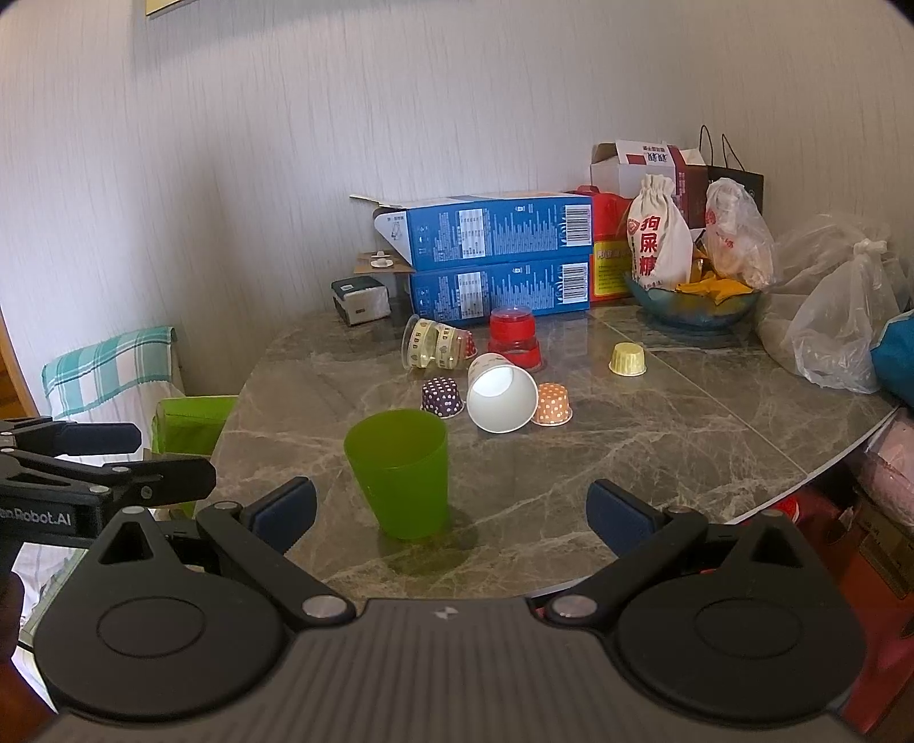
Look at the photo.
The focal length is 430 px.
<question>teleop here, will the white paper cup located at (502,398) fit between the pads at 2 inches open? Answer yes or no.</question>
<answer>no</answer>
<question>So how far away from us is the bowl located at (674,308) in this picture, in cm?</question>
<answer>57.0</answer>
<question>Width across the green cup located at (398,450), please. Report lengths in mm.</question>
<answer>65</answer>
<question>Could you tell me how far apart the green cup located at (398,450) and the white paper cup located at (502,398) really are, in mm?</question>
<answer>137</answer>
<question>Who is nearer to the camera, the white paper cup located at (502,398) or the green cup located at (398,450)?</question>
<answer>green cup</answer>
